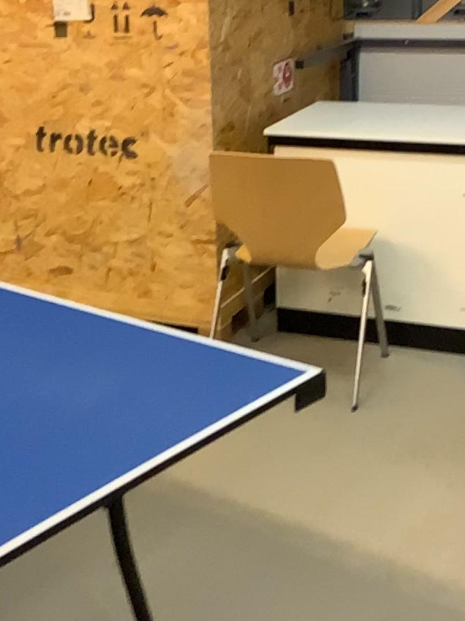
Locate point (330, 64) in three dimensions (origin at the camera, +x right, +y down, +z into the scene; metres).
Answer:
(0.41, -1.01, 4.64)

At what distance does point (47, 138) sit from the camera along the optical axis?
13.3ft

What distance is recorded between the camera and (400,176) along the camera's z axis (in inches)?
152

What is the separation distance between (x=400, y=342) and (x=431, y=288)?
283 millimetres

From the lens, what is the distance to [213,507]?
9.97ft

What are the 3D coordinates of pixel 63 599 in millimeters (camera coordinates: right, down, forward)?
(-393, 669, 2659)

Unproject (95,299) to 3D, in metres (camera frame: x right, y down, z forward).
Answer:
(-0.51, -0.04, 4.21)

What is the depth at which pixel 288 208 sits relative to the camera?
3433mm

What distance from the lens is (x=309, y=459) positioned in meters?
3.28

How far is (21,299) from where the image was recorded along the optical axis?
235 cm

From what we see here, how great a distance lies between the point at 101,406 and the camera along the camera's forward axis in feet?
6.08

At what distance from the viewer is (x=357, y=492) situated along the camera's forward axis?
310 cm

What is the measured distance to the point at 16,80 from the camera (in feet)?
13.3
